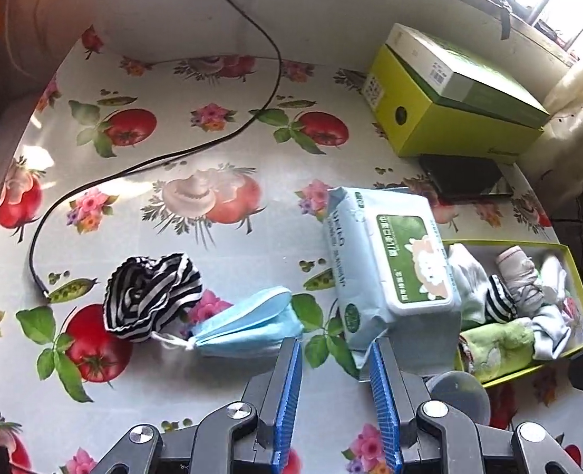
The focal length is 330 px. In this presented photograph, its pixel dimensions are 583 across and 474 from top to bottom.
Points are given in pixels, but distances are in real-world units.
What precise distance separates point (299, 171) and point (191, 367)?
23.2cm

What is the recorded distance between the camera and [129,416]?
0.675 feet

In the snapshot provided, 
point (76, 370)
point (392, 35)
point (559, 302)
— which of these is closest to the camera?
point (76, 370)

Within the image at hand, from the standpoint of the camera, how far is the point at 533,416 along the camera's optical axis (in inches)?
9.91

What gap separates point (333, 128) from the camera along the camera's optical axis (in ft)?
1.344

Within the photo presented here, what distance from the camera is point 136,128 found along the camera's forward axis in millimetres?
349

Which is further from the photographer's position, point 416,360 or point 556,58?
point 556,58

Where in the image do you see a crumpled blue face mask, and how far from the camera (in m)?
[250, 326], 0.238 m

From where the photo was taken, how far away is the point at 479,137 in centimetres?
39.6

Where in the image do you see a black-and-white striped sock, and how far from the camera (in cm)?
[153,294], 22.8 cm

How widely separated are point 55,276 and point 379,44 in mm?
528

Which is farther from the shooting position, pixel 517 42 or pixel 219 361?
pixel 517 42

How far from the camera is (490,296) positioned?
0.920 feet

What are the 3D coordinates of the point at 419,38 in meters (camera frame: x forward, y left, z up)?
(0.335, -0.153, 0.260)

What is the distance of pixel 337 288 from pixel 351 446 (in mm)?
139

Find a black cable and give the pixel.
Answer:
(145, 165)

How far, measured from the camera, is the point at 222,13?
0.369m

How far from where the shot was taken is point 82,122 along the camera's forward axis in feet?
1.063

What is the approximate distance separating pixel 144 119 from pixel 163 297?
0.811 feet

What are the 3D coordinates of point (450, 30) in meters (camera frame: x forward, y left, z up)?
(0.402, -0.241, 0.346)
